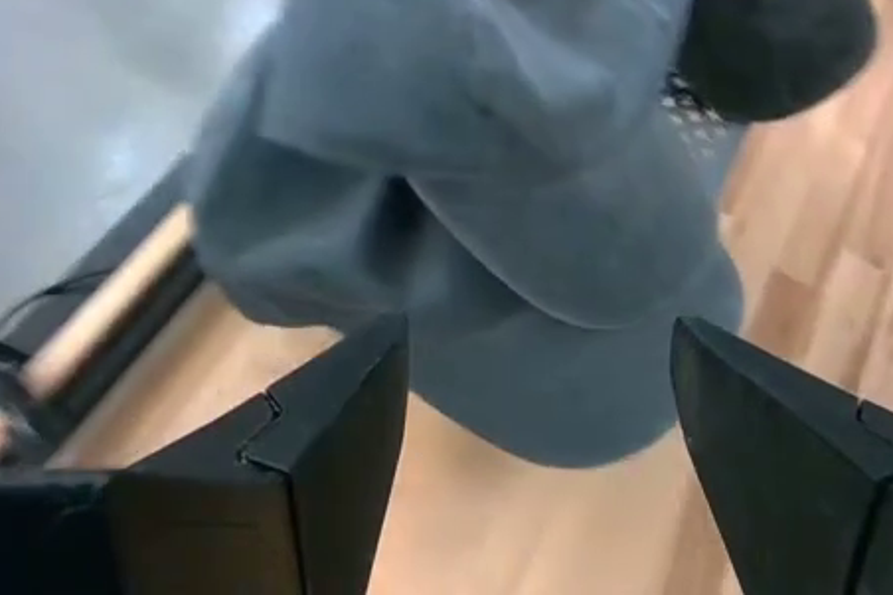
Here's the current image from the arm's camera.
Distance from the claw tips to the blue-grey hat seen at x=487, y=121 is estimated at 10.2cm.
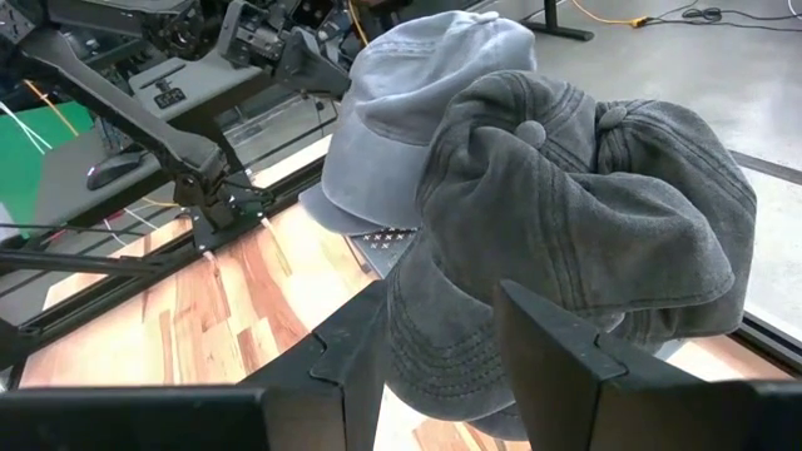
Distance from the claw tips to the dark grey hat seen at x=588, y=188 is estimated at 10.6cm.
